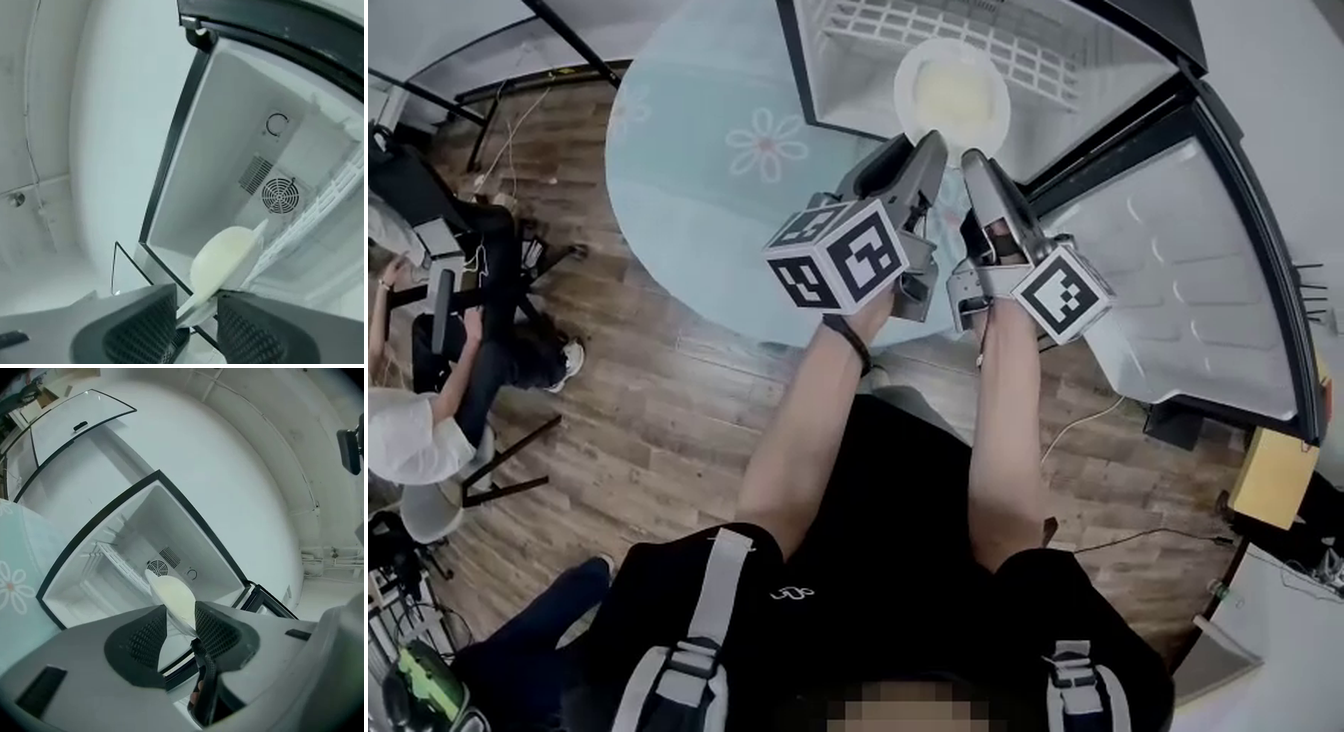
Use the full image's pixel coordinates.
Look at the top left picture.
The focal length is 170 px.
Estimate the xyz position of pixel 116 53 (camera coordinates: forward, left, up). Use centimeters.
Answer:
(100.6, 43.3, 84.3)

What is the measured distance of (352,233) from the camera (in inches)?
10.06

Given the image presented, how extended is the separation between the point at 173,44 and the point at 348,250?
1000 millimetres

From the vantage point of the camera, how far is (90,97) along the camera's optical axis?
133.5 cm

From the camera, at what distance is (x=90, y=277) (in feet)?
8.458

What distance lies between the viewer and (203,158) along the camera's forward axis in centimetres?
28.5

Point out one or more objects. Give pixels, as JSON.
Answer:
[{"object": "plate", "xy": [225, 256]}]

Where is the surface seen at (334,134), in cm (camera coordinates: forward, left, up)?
(24.5, -26.6, 9.1)

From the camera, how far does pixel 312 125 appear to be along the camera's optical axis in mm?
270

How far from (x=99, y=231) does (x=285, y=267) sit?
1.958 m

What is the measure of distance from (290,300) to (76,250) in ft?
11.472

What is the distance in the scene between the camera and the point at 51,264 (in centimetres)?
248.6

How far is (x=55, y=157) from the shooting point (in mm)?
1875

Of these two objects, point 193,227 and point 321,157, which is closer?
point 321,157

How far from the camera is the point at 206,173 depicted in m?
0.327

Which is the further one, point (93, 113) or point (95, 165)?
point (95, 165)

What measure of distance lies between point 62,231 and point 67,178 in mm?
1064

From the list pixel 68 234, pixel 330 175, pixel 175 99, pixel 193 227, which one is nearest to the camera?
pixel 330 175
